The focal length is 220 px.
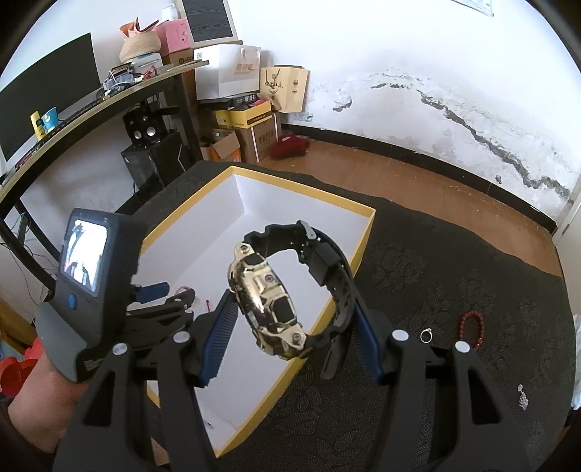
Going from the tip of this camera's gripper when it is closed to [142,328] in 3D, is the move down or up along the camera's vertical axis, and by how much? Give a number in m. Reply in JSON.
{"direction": "down", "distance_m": 0.028}

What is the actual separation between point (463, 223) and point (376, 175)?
598mm

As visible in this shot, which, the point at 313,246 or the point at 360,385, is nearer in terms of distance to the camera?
the point at 313,246

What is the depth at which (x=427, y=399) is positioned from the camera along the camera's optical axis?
7.27 inches

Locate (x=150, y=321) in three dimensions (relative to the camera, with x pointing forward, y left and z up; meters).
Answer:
(0.138, 0.109, -0.064)

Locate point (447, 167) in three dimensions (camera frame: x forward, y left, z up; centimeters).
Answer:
(117.6, -104.6, 47.2)

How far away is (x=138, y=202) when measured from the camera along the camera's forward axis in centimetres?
116.3

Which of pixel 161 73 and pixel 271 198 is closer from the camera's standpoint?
pixel 271 198

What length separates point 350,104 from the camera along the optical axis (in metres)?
1.251

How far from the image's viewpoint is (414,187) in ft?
3.817

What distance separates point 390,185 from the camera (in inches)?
46.55

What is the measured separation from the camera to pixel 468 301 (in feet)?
0.864

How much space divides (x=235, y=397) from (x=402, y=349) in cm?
23.7

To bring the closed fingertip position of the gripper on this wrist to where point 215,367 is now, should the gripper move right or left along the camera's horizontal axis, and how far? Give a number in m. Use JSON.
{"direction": "left", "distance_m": 0.031}

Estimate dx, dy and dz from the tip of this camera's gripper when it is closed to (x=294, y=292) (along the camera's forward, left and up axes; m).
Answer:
(0.177, -0.003, -0.039)

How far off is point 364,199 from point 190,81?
124.4cm

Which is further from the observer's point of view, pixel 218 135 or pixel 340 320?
pixel 218 135

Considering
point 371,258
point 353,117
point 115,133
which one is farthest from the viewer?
point 353,117

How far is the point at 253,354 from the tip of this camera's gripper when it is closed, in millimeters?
170

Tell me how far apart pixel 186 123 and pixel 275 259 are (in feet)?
2.698

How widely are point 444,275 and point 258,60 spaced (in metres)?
1.485

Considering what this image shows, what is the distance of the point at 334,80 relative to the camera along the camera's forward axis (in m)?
1.168

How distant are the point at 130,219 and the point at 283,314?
0.108 meters

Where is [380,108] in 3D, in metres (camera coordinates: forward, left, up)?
(1.172, -0.570, 0.832)

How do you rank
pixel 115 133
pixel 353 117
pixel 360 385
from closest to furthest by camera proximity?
pixel 360 385 → pixel 115 133 → pixel 353 117

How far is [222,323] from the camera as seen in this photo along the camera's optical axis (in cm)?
9.0

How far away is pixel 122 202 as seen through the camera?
1.071m
